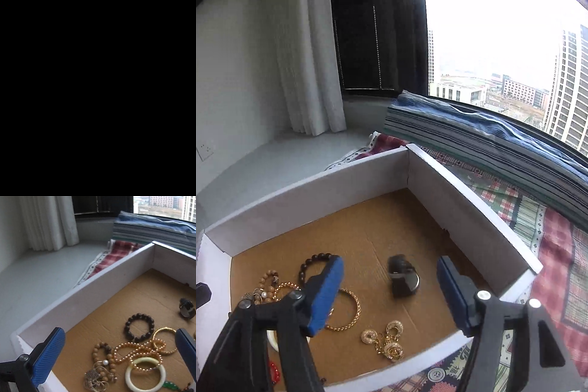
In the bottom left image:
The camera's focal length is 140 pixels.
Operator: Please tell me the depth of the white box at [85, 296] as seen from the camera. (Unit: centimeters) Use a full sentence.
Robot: Measured from the camera, the white box at [85, 296] is 30.1 cm away.
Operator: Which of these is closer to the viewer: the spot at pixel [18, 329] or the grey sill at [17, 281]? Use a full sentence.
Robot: Of the spot at pixel [18, 329] and the grey sill at [17, 281], the camera is closer to the spot at pixel [18, 329].
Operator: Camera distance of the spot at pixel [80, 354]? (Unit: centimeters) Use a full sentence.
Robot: The distance between the lens and the spot at pixel [80, 354] is 27.1 cm.
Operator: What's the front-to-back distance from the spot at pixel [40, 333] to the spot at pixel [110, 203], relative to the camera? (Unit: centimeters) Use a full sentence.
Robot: The spot at pixel [110, 203] is farther from the camera than the spot at pixel [40, 333] by 39.3 cm.
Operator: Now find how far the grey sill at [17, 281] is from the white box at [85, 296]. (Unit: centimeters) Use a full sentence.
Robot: The actual distance between the white box at [85, 296] and the grey sill at [17, 281] is close to 43.8 cm.
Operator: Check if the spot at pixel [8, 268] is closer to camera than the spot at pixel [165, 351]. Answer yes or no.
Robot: no
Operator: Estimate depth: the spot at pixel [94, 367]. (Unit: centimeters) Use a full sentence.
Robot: The spot at pixel [94, 367] lies at roughly 24.5 cm from the camera.
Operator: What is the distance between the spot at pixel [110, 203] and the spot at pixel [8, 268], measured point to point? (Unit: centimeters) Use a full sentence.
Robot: The Euclidean distance from the spot at pixel [110, 203] to the spot at pixel [8, 268] measures 70.3 cm.
